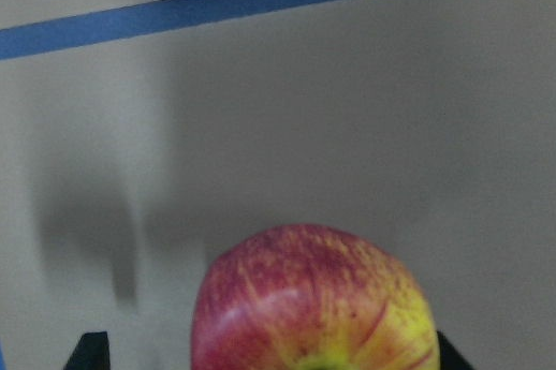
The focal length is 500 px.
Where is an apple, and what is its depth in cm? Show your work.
Position in the image: (313, 324)
Edge pixels: (193, 319), (432, 319)
Size in the image = 432 - 193 = 239 px
True size: about 6.4 cm
Distance = focal length * true size / size in the image = 500 * 6.4 / 239 = 13.4 cm
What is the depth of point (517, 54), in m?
0.17
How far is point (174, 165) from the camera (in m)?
0.17
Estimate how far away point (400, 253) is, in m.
0.18
